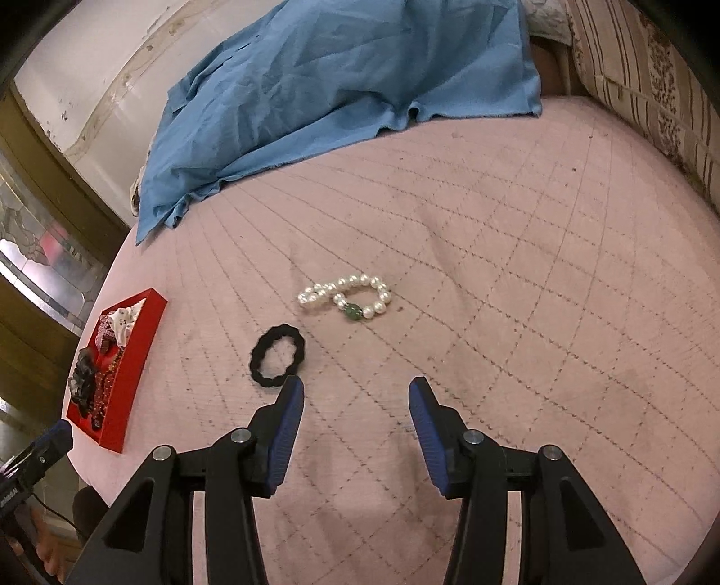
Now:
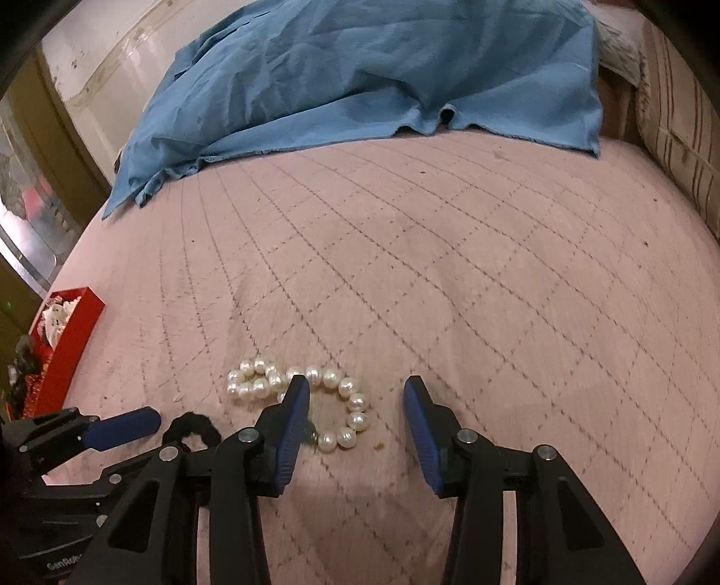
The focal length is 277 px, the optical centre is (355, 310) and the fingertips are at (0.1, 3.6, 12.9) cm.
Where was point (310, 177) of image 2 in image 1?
[323, 177]
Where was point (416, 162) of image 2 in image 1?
[396, 153]
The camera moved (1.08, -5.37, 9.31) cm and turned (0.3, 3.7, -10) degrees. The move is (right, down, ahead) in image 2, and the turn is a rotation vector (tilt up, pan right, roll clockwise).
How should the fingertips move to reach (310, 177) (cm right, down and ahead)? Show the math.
In image 1: (323, 177)
Lens distortion: too large to triangulate
Depth by eye ≈ 25.7 cm
Right of the camera ≈ -4.6 cm
Down from the camera ≈ -13.6 cm
From the fingertips = (right, down, depth) - fingertips = (-4.6, -13.6, 25.7) - (0.1, 3.6, 12.9) = (-4.7, -17.2, 12.8) cm
Would closing now pinch that exact spot? no
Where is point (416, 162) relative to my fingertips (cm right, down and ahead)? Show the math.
In image 1: (396, 153)
Lens distortion: too large to triangulate
Depth by eye ≈ 23.4 cm
Right of the camera ≈ 5.8 cm
Down from the camera ≈ -14.2 cm
From the fingertips = (right, down, depth) - fingertips = (5.8, -14.2, 23.4) - (0.1, 3.6, 12.9) = (5.7, -17.8, 10.5) cm
Would closing now pinch that exact spot? no
